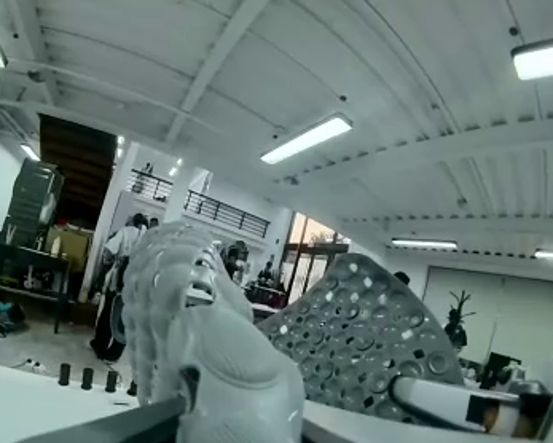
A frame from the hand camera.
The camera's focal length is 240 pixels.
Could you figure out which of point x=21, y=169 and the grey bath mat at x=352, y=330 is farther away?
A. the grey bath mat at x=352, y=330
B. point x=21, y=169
B. point x=21, y=169
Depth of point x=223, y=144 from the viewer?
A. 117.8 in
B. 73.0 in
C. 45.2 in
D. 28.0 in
A. 117.8 in
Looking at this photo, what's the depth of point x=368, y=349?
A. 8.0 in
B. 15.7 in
A. 8.0 in
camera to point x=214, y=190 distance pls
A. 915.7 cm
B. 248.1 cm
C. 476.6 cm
C. 476.6 cm
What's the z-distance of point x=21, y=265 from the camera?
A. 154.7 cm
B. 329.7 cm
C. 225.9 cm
A. 154.7 cm
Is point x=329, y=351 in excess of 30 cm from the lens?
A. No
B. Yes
A. No
